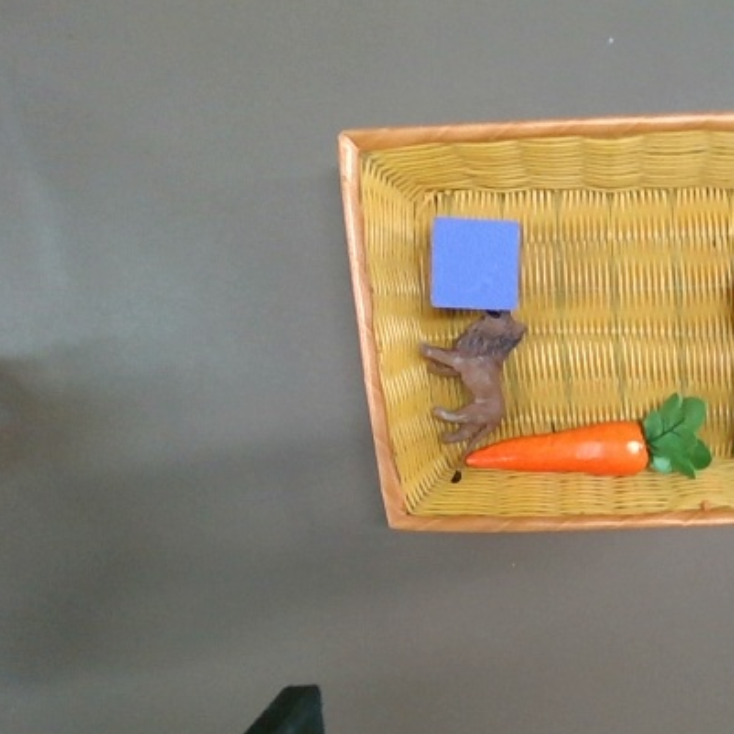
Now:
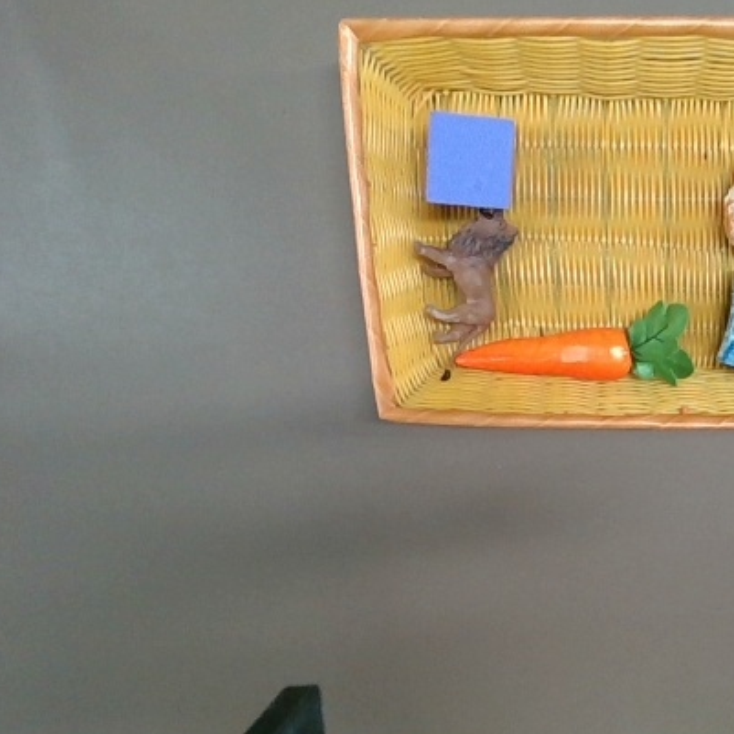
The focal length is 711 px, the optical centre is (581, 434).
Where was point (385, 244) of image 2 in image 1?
[390, 347]
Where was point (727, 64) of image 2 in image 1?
[733, 155]
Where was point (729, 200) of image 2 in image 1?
out of view
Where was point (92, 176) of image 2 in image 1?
[91, 288]
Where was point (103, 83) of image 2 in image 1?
[103, 196]
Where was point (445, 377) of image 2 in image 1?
[456, 479]
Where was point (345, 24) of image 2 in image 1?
[345, 136]
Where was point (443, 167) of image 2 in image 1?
[449, 272]
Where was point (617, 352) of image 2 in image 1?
[633, 447]
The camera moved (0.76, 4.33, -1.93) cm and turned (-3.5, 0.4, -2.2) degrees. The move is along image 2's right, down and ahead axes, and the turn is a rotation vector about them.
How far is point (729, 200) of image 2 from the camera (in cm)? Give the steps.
Match in image 1: out of view, so can't triangulate
Depth ≈ 54.1 cm
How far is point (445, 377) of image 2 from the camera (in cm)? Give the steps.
Match in image 1: (456, 479)
Lens distortion: small
Corrected for the turn = (456, 479) rotated by (3.5, -0.4, 2.2) degrees = (450, 431)
Parallax in y = 431 - 377 = 54 px
Pixels from centre = 431 - 434 = -3 px
Depth = (focal length × move down - pixels from centre × move ahead) / parallax = (711 × 4.33 - (-3) × (-1.93)) / 54 = (3078.63 - 5.79) / 54 = 3072.84 / 54 = 56.9 cm
